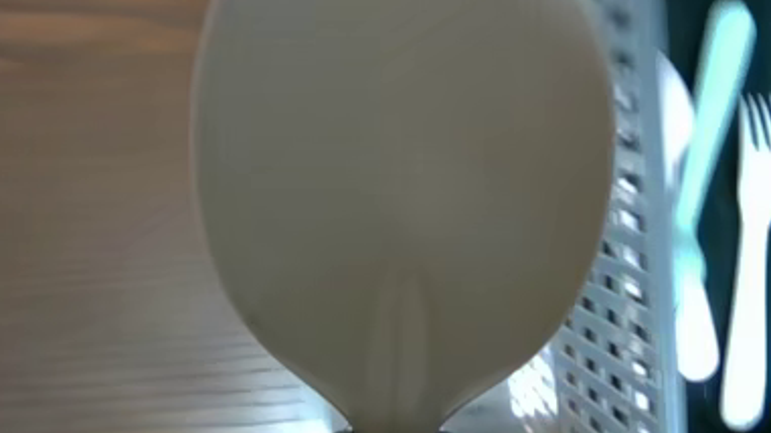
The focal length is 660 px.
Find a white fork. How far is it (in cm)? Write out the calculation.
Location: (765, 142)
Endpoints: (748, 430), (769, 97)
Size in the image = sqrt((769 - 748)**2 + (430 - 97)**2) = 334 px
Real size ~ 16.3 cm
Distance = focal length * real size / size in the image = 660 * 16.3 / 334 = 32.2 cm
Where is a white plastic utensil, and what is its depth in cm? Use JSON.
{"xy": [729, 31], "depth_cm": 29.0}
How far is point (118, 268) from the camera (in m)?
0.278
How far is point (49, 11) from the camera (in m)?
0.260
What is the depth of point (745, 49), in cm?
29.3
